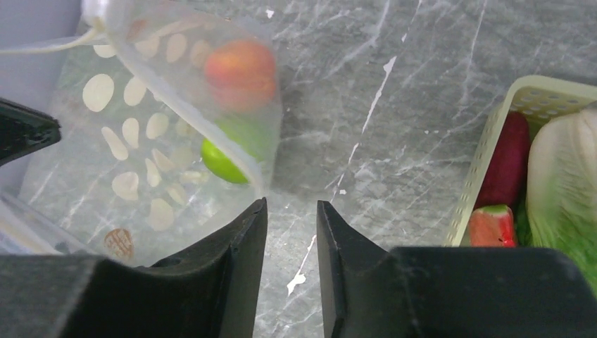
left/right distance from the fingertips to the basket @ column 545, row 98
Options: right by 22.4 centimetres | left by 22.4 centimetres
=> right by 22.4 centimetres
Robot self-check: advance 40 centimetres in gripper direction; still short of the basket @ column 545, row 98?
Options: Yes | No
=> No
